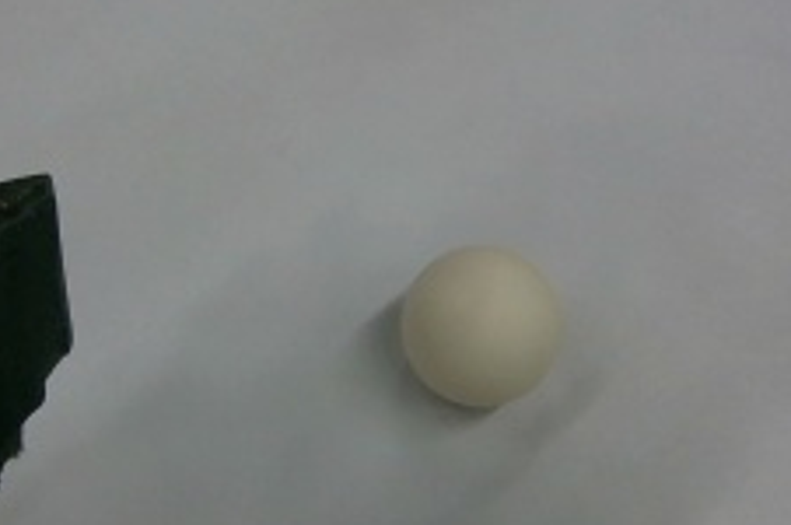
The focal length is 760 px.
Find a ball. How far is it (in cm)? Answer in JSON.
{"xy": [484, 323], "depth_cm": 17.9}
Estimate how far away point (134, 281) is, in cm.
23.0
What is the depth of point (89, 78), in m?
0.285
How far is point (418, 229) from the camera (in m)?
0.238
